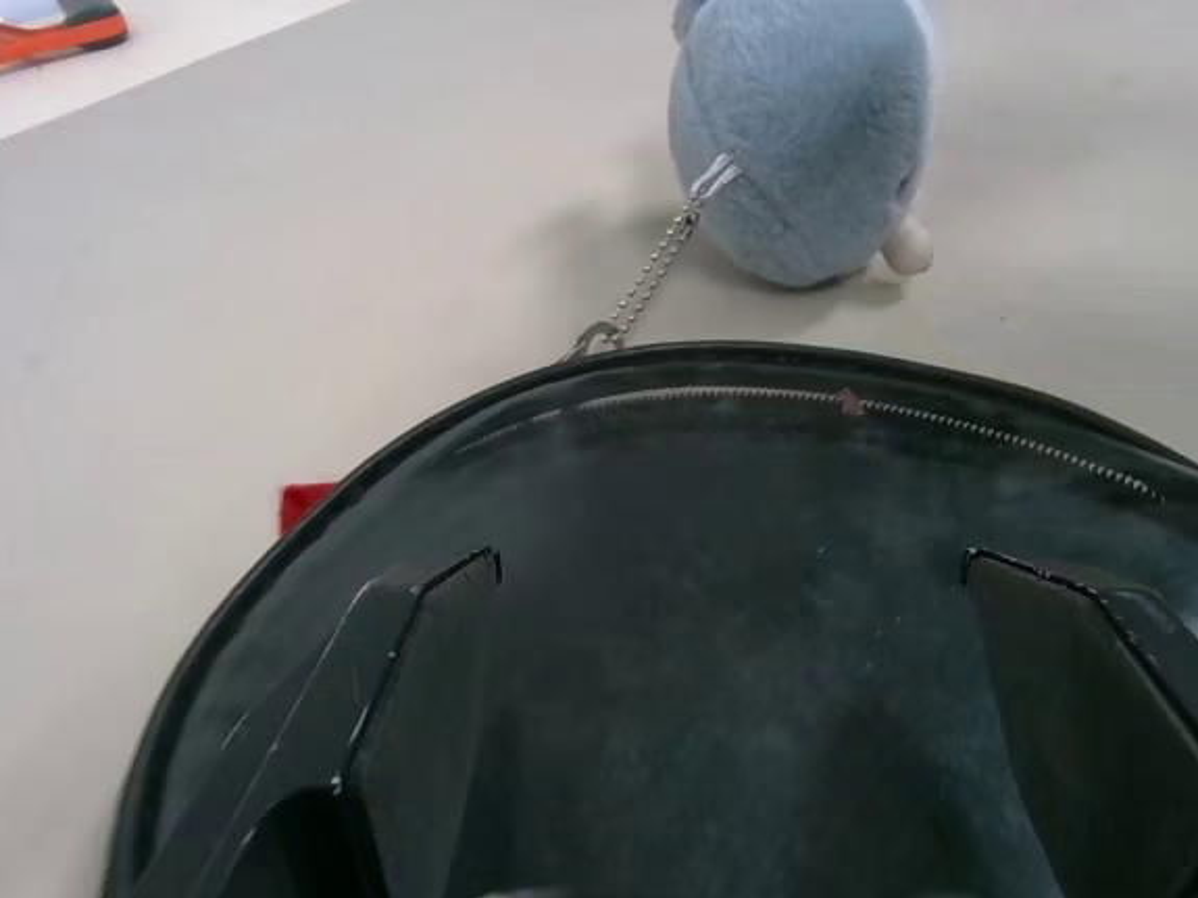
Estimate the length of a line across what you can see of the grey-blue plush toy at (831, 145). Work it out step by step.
Physical size ~ 6.0 cm
Endpoints: (669, 145), (930, 145)
Size in the image = 930 - 669 = 261 px
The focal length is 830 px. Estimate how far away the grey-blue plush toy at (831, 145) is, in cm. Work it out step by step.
Depth = focal length * physical size / size in the image = 830 * 6.0 / 261 = 19.1 cm
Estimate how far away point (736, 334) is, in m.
0.198
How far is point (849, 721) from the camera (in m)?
0.115
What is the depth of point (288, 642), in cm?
12.8
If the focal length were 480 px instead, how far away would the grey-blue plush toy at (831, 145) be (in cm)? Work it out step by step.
Depth = focal length * physical size / size in the image = 480 * 6.0 / 261 = 11.0 cm
